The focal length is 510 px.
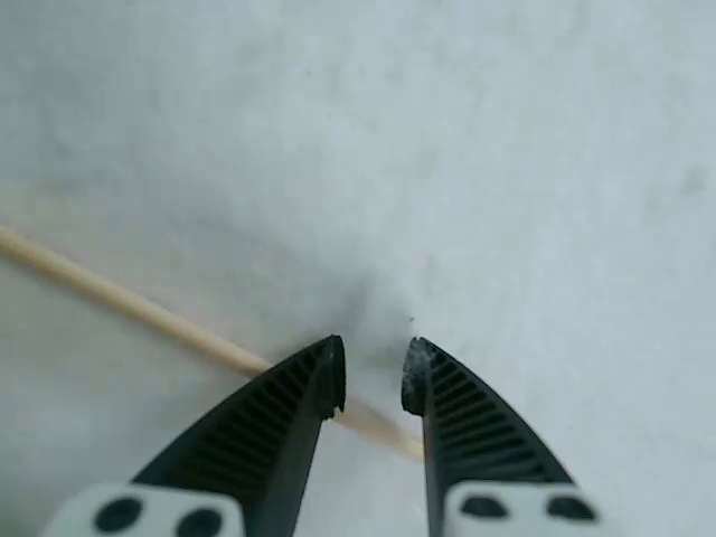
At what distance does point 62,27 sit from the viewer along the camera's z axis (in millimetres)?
136

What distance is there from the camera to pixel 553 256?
0.17m

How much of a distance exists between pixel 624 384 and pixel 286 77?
0.16 metres

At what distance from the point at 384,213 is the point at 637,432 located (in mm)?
127

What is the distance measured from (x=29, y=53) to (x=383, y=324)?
127 mm

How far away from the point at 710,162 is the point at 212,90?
166 mm

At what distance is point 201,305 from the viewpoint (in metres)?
0.15

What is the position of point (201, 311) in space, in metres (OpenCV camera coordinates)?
(-0.046, 0.016, 0.155)

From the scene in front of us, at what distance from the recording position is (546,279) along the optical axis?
172mm

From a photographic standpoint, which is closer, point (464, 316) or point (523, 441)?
point (523, 441)

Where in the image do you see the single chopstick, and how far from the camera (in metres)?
[147, 314], 0.152 metres

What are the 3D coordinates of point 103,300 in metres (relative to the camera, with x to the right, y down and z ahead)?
(-0.073, 0.012, 0.150)

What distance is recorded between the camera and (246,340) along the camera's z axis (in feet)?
0.52

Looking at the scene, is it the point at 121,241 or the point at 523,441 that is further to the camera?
the point at 121,241

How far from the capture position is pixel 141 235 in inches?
5.85

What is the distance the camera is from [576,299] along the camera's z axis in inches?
6.89

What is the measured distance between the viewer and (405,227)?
16.1 cm
